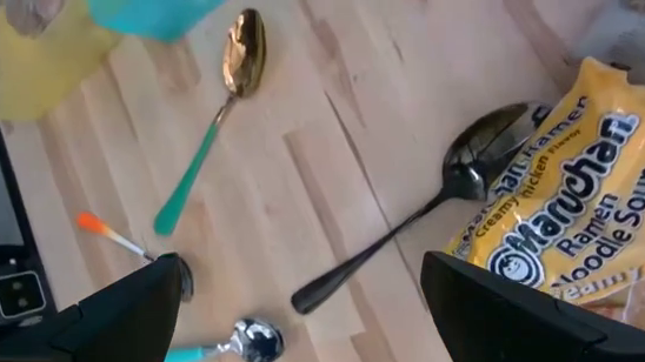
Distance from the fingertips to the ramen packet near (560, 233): 5.4 inches.
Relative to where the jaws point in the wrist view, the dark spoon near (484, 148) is 0.5 inches up.
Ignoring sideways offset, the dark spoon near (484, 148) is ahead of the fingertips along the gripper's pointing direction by 4.7 inches.
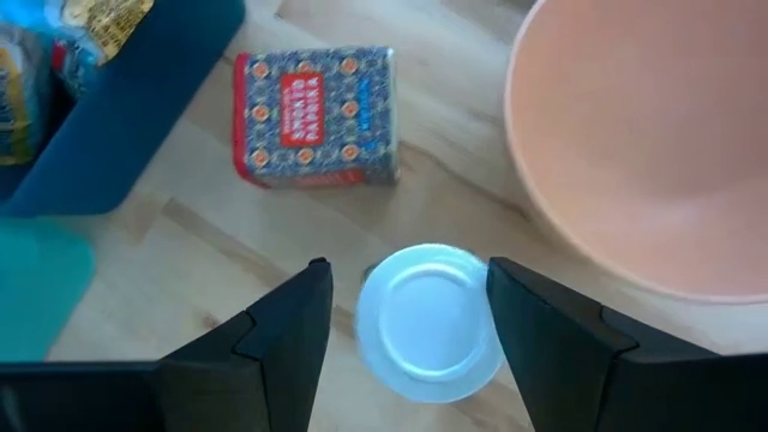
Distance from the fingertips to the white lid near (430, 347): 0.8 inches.
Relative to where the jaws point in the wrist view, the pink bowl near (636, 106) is 1.5 inches up.
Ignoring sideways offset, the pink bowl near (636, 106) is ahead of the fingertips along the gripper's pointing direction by 4.7 inches.
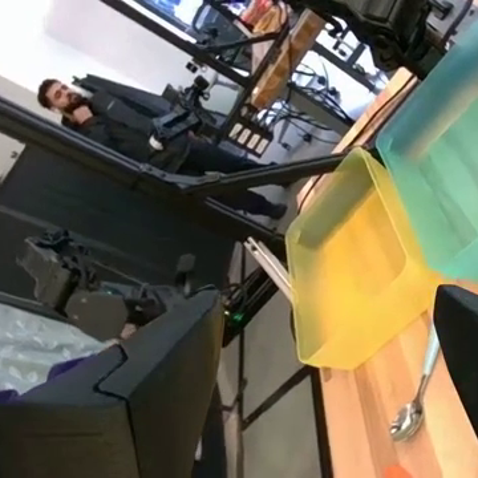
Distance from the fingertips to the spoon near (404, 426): 14.2 inches.
